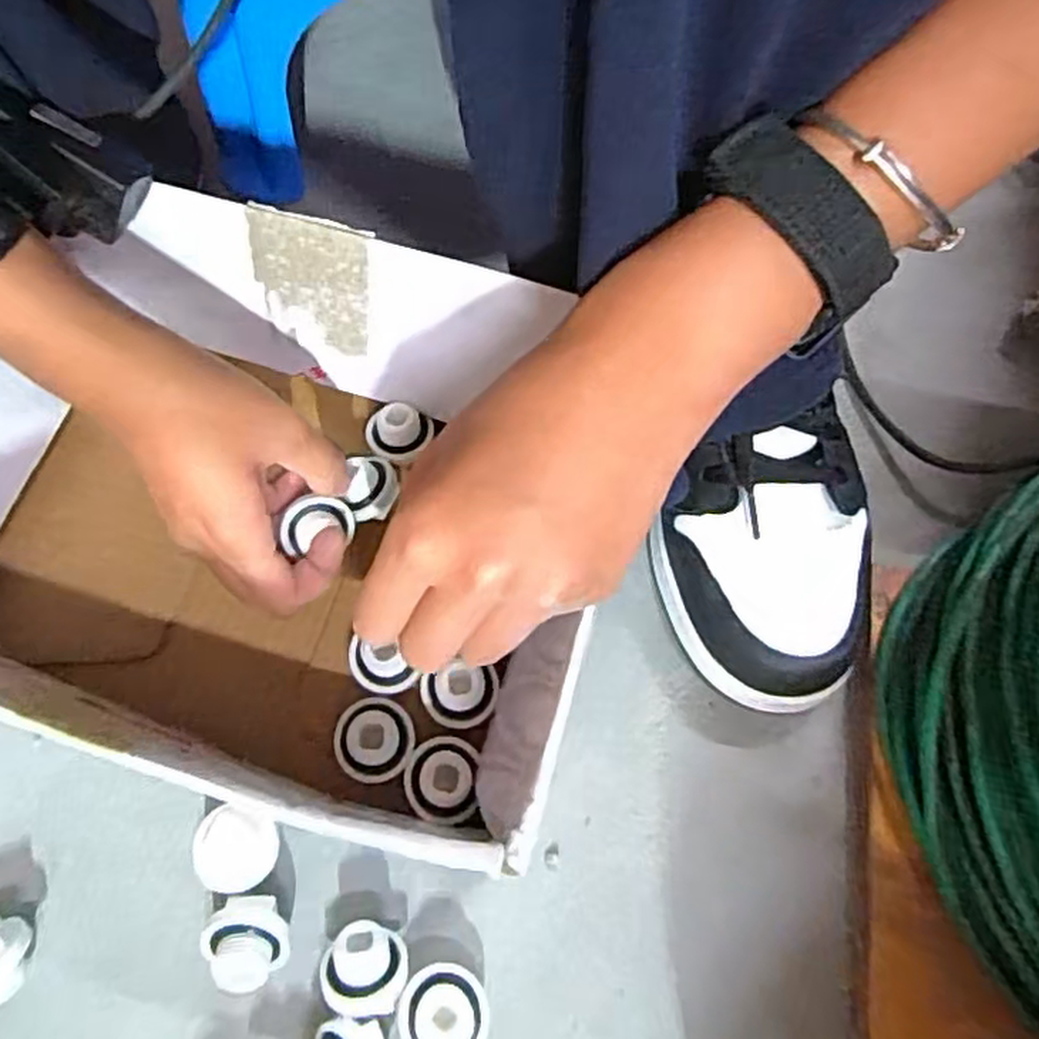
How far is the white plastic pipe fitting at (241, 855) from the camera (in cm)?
32.4
